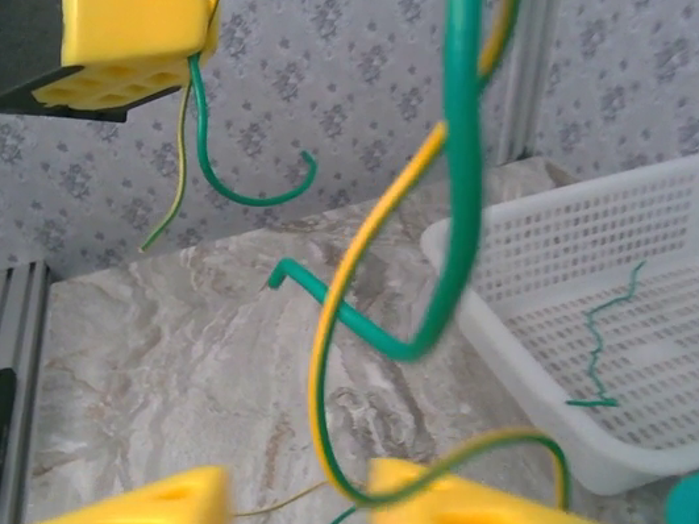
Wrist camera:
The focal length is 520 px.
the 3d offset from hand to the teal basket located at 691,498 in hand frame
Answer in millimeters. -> right: 194, down: 126 and forward: 112
